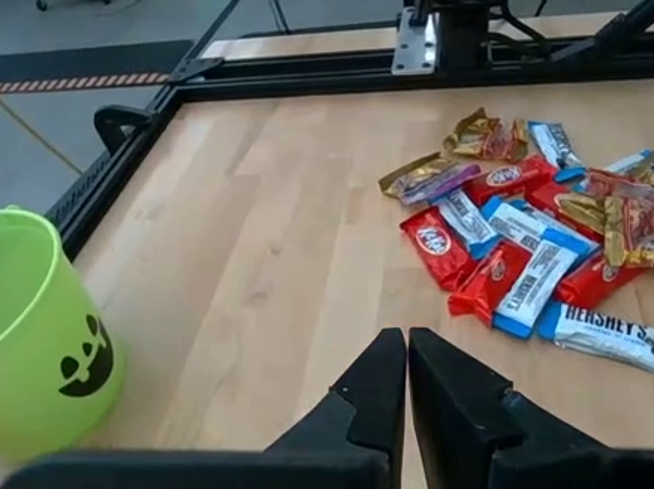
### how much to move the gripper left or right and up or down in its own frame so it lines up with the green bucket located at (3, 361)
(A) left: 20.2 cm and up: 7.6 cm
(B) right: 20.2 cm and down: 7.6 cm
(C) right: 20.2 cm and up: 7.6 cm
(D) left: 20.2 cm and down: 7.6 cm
D

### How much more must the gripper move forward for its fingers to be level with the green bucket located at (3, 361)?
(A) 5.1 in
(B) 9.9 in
A

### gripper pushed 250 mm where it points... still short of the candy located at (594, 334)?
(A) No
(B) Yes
A

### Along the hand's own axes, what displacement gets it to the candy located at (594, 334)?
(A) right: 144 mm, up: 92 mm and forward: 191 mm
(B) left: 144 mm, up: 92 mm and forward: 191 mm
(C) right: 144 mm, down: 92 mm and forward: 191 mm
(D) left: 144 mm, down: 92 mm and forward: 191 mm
C

